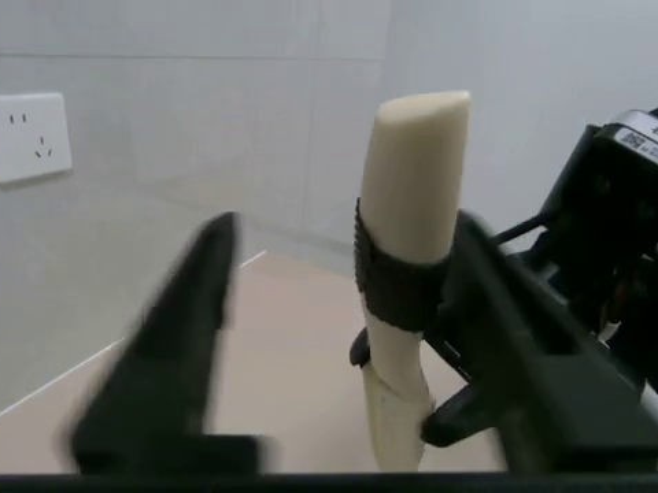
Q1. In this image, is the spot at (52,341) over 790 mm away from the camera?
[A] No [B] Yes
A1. [A] No

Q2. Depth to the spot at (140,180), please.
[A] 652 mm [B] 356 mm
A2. [A] 652 mm

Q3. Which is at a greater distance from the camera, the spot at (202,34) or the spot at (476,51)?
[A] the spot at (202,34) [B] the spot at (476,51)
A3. [B] the spot at (476,51)

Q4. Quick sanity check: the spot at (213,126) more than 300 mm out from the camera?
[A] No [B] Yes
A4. [B] Yes

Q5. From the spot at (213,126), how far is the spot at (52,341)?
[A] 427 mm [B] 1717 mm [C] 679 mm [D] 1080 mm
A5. [A] 427 mm

